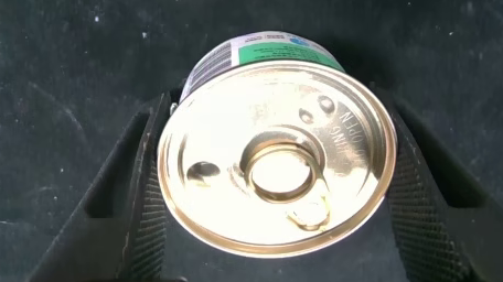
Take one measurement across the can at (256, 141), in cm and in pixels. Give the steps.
True size ≈ 6.2 cm
Edges: (178, 105), (382, 199)
Size in pixels = sqrt((382 - 178)^2 + (199 - 105)^2) = 225 px
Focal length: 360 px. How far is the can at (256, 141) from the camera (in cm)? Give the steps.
Depth = focal length * true size / size in pixels = 360 * 6.2 / 225 = 9.9 cm
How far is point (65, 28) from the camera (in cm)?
10.9
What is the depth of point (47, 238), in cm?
14.9
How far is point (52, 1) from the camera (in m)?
0.105
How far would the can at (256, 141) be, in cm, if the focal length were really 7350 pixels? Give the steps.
Depth = focal length * true size / size in pixels = 7350 * 6.2 / 225 = 202.5 cm
